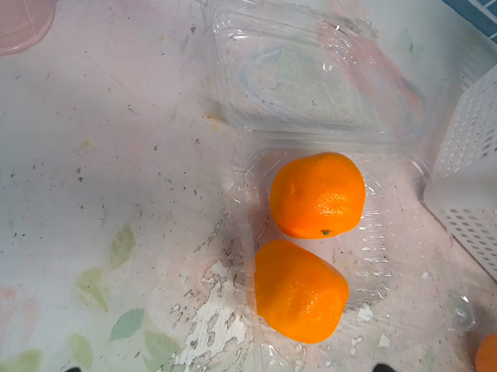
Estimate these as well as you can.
Compared with the jaws, is the open box near (400, 268) on the left or the right?
Answer: Right.
How much approach distance remains between the fingertips and the open box near (400, 268)?
Answer: 19.2 cm.
